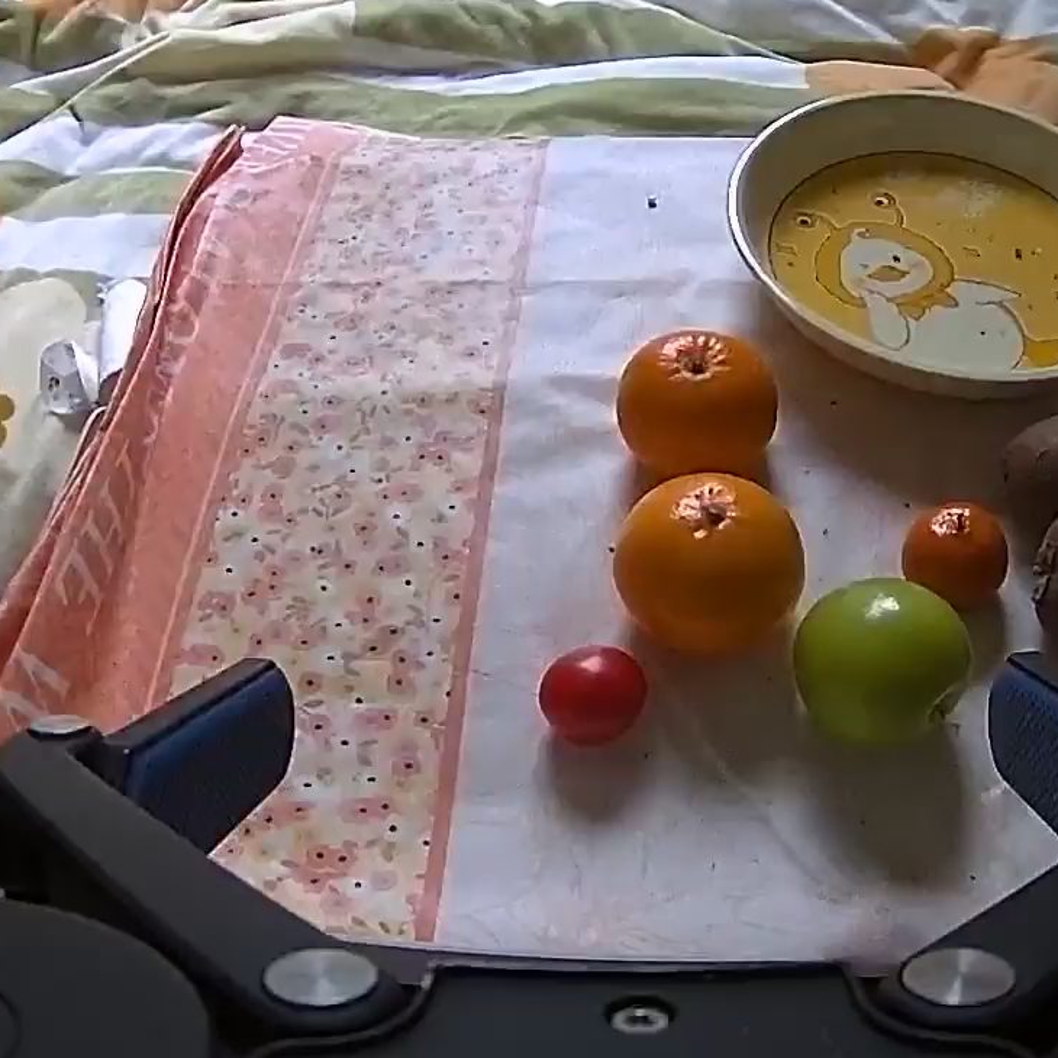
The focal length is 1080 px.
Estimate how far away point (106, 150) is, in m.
0.914
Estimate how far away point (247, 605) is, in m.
0.376
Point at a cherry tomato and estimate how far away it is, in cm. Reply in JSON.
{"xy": [596, 687], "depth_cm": 32.9}
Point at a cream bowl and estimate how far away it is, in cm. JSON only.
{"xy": [829, 132], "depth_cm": 51.6}
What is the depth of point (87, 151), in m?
0.914
